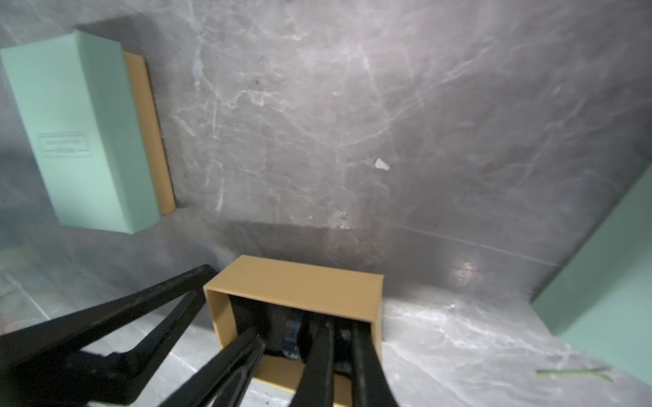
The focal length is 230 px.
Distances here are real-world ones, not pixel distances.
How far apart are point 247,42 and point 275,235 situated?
3.33 inches

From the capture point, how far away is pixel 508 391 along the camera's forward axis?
10.9 cm

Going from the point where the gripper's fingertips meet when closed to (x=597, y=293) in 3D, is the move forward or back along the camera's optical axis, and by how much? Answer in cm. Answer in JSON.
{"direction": "back", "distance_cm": 1.9}

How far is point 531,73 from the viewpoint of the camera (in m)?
0.077

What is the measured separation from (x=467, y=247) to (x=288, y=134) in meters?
0.090

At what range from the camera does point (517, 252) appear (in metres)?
0.092

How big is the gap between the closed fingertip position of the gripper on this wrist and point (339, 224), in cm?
4.2

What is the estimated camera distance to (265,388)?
0.508ft

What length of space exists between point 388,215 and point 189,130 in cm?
10.8

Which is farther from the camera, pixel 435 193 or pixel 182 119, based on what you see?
pixel 182 119

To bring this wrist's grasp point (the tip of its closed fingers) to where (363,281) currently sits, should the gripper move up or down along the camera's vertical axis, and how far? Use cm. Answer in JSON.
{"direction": "up", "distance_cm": 1.7}

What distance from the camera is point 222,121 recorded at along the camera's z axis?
0.112 m

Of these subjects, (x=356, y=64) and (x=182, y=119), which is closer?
(x=356, y=64)

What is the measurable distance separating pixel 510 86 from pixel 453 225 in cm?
5.1

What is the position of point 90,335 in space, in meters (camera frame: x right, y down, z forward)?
(-0.098, 0.050, 0.091)

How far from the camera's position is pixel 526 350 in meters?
0.101

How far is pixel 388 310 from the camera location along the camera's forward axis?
11.5 centimetres

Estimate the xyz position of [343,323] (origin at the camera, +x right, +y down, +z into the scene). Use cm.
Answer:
(0.3, 4.8, 9.6)

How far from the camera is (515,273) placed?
0.311 ft

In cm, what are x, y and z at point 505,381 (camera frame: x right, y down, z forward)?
(8.0, 8.0, 10.8)

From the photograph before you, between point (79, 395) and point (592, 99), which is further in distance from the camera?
point (79, 395)

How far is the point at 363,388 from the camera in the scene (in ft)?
0.205

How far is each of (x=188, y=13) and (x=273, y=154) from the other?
69mm

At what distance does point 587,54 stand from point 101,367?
21.8 centimetres

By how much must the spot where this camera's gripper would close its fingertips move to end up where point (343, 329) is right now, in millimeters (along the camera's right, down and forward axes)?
(3, 0, 1)
